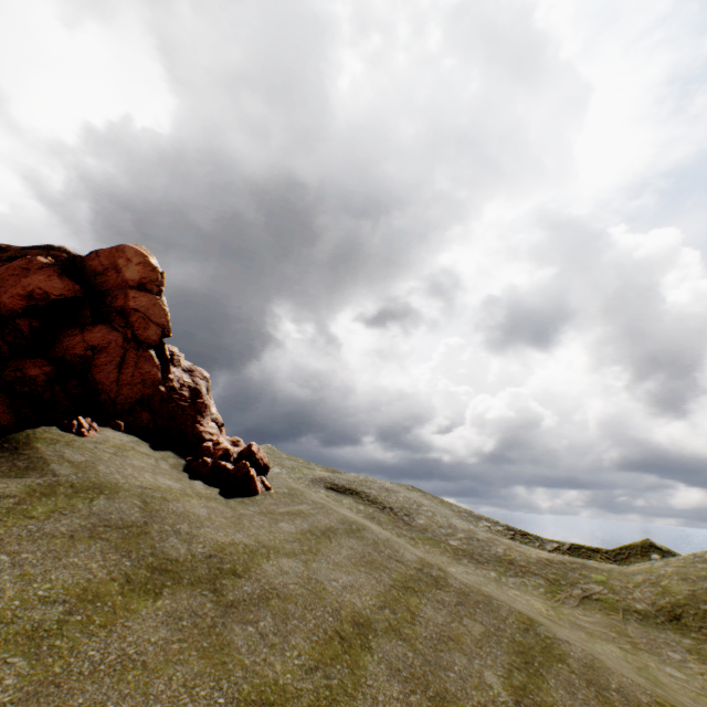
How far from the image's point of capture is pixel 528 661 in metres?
8.53

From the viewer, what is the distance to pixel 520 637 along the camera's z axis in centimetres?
933

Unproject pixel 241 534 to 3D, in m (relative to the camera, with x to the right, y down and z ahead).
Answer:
(-3.08, 4.96, 9.71)

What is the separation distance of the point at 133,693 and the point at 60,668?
101 centimetres

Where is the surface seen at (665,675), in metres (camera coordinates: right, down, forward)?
(12.10, 12.48, 13.70)

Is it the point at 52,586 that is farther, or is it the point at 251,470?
the point at 251,470

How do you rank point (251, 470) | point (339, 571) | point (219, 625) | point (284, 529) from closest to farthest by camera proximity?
point (219, 625)
point (339, 571)
point (284, 529)
point (251, 470)

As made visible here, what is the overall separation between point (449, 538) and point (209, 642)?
26.3 meters

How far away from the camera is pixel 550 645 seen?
9.33 m

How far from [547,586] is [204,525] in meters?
24.0

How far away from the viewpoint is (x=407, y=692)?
661 cm

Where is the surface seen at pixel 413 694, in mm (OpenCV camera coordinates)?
(1126, 6376, 6613)

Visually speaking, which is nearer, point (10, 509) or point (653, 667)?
point (10, 509)

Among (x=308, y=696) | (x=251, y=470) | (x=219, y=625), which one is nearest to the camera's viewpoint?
(x=308, y=696)

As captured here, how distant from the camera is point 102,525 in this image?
775cm

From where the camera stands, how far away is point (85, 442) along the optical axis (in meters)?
11.3

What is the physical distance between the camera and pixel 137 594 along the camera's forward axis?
254 inches

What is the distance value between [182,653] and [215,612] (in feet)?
3.43

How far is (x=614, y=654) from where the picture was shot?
13609 millimetres

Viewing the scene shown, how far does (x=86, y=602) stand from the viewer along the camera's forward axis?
5871mm

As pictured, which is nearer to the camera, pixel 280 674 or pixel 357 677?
pixel 280 674

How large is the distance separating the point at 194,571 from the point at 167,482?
4.53m

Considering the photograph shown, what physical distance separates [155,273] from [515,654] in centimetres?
1821
